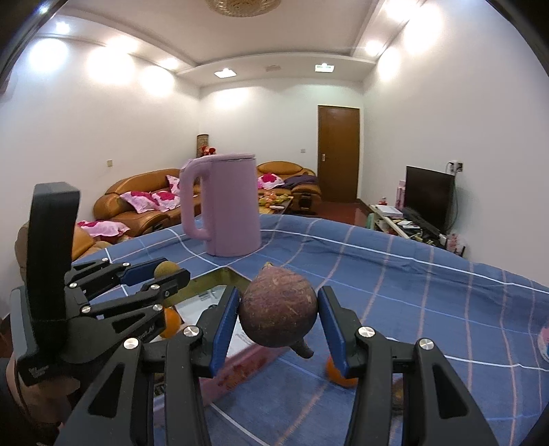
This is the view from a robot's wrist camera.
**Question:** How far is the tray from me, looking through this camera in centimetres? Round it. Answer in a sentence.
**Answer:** In camera coordinates, the tray has a depth of 31 cm.

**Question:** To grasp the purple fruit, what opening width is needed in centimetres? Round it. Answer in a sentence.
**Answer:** The purple fruit is approximately 4 cm in width.

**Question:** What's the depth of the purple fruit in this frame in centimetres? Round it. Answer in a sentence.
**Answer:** Along the camera's viewing axis, the purple fruit is 10 cm out.

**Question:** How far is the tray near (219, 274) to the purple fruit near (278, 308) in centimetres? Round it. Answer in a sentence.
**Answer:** The direct distance between the tray and the purple fruit works out to 23 cm.

